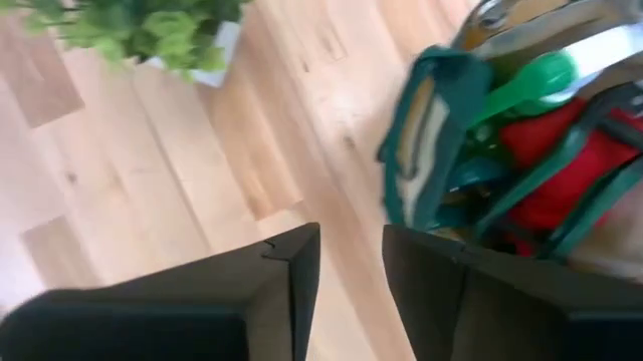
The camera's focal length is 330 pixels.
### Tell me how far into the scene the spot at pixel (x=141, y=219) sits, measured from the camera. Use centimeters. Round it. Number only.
27

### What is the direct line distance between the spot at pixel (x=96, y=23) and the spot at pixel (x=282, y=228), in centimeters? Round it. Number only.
19

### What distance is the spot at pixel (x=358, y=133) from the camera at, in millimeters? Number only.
287

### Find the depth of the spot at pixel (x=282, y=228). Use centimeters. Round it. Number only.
28

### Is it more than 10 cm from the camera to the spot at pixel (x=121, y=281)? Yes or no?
Yes

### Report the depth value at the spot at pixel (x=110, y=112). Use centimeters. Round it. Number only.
27

